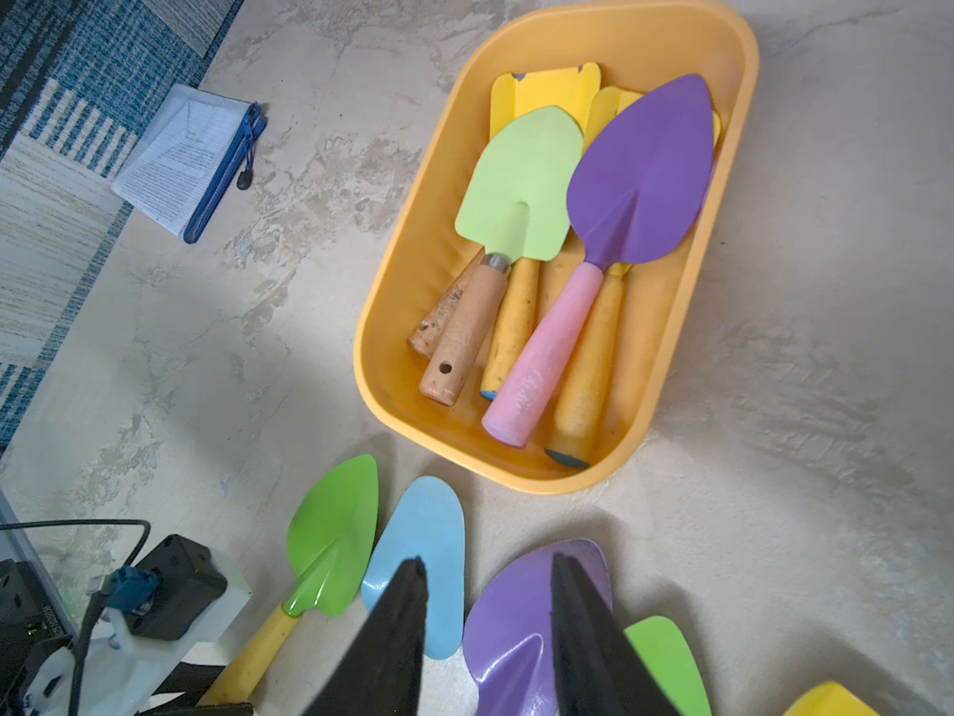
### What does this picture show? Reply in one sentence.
A gripper's dark fingers reach over colourful small garden tools, some lying on a grey surface and others inside a yellow-orange plastic container.

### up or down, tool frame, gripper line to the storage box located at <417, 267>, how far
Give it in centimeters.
Up: 2.0 cm.

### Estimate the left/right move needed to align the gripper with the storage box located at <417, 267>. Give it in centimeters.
Left: 4.5 cm.

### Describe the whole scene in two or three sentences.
A yellow-orange plastic tub holding several hand trowels with wooden, yellow and pink handles sits on a mottled grey surface. More tools with green, blue, purple and yellow blades lie below it, near the dark fingers of a gripper. At the upper left there is a blue and white patterned textile and a small blue-edged item with printed text and a zip pull.

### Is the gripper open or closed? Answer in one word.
Open

